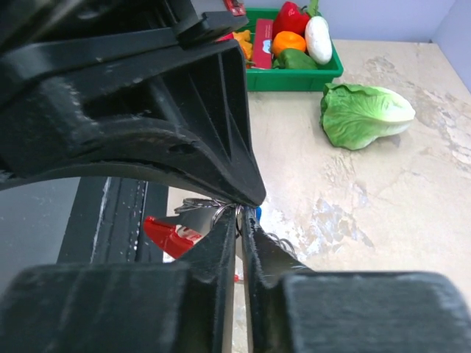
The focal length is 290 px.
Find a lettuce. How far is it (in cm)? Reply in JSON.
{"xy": [358, 114], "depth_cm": 53.0}
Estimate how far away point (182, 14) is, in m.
0.08
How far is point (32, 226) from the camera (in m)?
0.44
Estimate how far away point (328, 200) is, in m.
0.51
